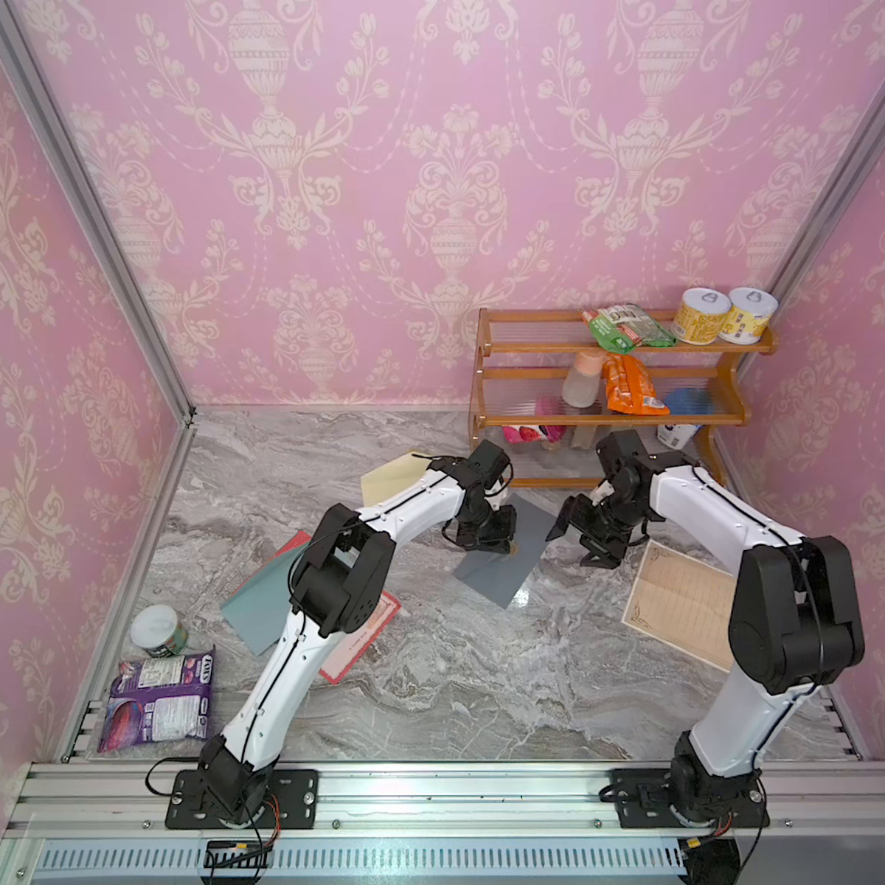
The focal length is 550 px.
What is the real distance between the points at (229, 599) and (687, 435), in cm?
92.7
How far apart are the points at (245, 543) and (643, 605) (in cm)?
71.5
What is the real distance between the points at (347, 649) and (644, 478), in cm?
52.7
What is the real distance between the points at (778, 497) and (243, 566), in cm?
101.4
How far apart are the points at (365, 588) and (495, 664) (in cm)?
37.0
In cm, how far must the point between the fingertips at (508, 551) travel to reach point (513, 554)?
1.2
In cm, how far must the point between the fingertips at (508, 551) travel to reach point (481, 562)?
5.4
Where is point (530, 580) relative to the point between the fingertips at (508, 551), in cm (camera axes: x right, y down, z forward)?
3.4, 4.6, -2.9
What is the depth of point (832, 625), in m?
0.497
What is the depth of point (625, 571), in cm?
97.5
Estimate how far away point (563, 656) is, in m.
0.882
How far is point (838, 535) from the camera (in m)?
0.899
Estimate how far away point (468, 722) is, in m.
0.819
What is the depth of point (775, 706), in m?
0.539
